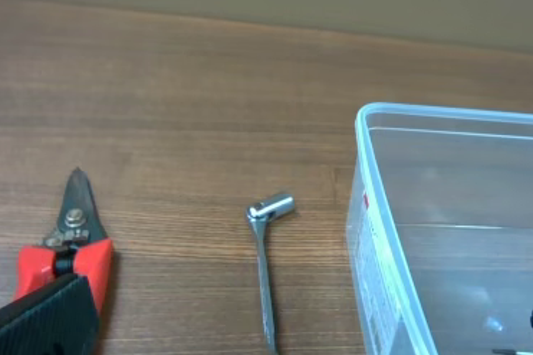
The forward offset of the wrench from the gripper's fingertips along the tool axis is 8 inches.
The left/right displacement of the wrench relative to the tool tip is 1 inch left.
